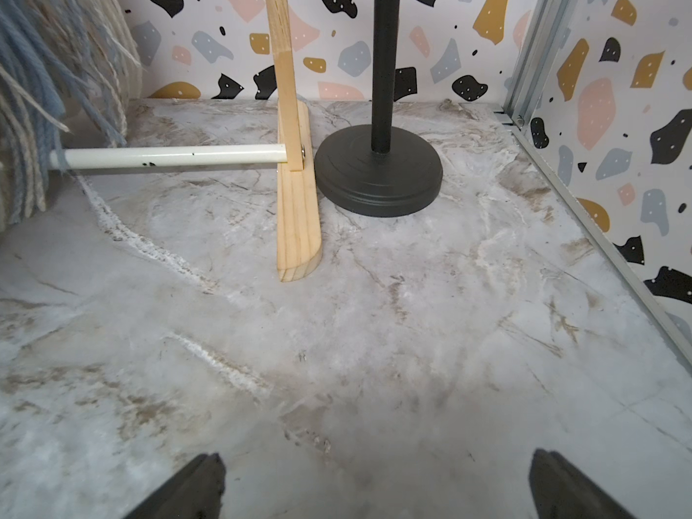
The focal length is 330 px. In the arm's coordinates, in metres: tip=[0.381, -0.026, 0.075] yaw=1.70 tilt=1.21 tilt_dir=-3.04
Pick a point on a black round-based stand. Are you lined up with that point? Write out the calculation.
Black round-based stand: at (378, 166)
Going straight down, the gripper lands at: (370, 513)
Offset right in the image ≈ -0.002 m
Offset up in the image ≈ 0.212 m
Image right, in the arm's axes = (cos(yaw), sin(yaw)) = (cos(1.70), sin(1.70)) = (-0.129, 0.992)
Image up, in the arm's axes = (-sin(yaw), cos(yaw)) = (-0.992, -0.129)
Move = offset right * image right + offset up * image up = -0.002 * (-0.129, 0.992) + 0.212 * (-0.992, -0.129) = (-0.210, -0.029) m
Goal = tip + move = (0.381, -0.026) + (-0.210, -0.029) = (0.171, -0.055) m
Length of the move = sqrt((-0.210)^2 + (-0.029)^2) = 0.212 m
Lined up (within 0.02 m)? 0.212 >= 0.02, so no
